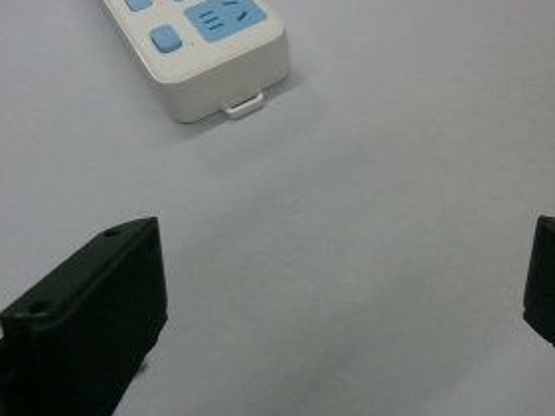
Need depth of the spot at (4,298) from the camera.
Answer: Approximately 186 millimeters
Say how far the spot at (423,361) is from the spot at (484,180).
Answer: Approximately 88 millimeters
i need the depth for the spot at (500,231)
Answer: Approximately 173 millimeters
